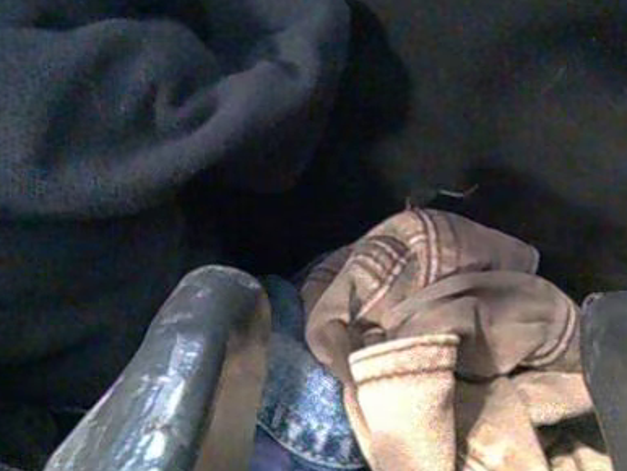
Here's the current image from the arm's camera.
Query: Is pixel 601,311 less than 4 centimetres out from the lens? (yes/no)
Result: No
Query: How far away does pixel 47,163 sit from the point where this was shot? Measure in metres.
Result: 0.12 metres
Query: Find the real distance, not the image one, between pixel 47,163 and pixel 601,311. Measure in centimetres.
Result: 10 centimetres
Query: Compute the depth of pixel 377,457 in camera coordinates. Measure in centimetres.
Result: 15 centimetres
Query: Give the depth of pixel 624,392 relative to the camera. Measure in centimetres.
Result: 8 centimetres
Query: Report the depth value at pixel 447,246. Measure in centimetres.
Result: 19 centimetres
